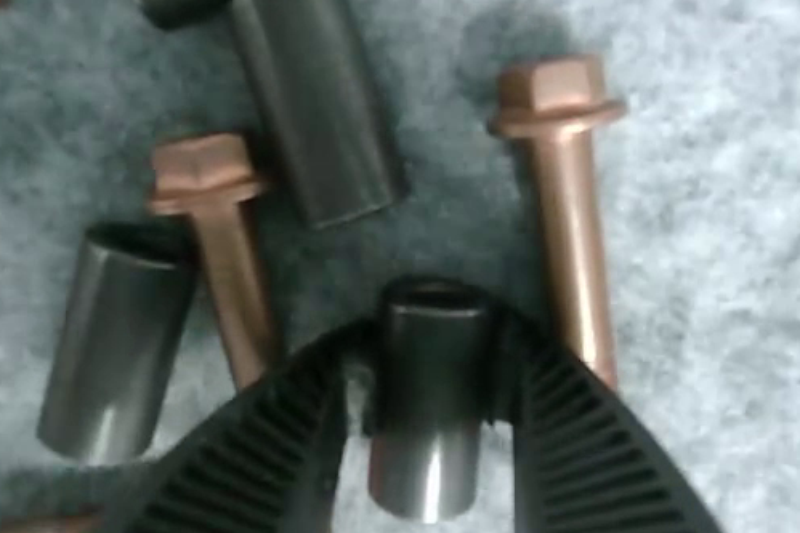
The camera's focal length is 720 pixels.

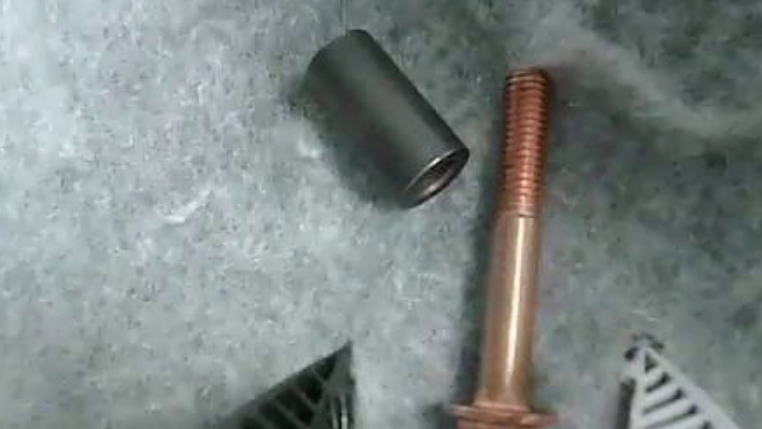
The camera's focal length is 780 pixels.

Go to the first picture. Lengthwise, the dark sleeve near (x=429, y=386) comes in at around 36 millimeters.
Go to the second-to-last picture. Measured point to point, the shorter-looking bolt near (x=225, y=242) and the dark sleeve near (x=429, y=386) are 37 millimeters apart.
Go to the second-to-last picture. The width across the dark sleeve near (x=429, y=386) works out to 17 millimeters.
